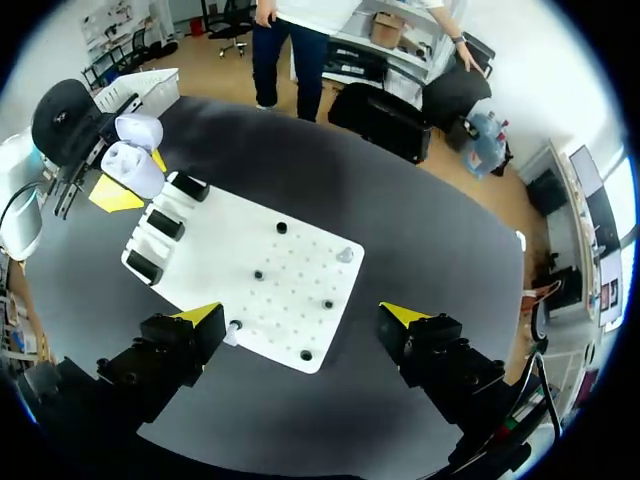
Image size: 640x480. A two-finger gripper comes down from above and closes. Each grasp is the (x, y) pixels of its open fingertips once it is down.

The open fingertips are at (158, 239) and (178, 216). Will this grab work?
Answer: Yes

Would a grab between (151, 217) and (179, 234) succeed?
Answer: No

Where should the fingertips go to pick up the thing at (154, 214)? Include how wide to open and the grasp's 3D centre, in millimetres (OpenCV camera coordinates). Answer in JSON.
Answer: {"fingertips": [[162, 243], [178, 214]], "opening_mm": 43, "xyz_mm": [-176, -6, 229]}

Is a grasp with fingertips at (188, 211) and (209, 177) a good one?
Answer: Yes

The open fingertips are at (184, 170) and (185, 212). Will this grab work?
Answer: Yes

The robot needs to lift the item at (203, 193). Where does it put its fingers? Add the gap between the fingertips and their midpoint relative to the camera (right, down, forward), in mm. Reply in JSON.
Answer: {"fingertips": [[184, 204], [200, 178]], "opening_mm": 43, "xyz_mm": [-156, -57, 251]}

